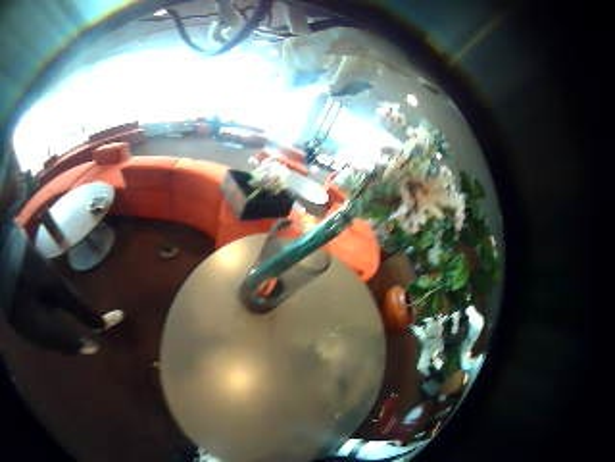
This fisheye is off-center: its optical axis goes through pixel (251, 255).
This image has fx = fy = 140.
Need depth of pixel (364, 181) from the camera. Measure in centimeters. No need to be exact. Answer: It's about 18 cm away.
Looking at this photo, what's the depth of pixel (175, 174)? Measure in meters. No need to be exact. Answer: Approximately 1.00 m.
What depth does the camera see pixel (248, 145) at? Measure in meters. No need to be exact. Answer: That's 4.15 m.
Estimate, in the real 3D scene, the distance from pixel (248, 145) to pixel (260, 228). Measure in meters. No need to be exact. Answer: Roughly 4.87 m.
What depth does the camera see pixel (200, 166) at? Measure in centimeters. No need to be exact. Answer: Close to 105 cm.
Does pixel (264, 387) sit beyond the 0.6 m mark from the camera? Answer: no
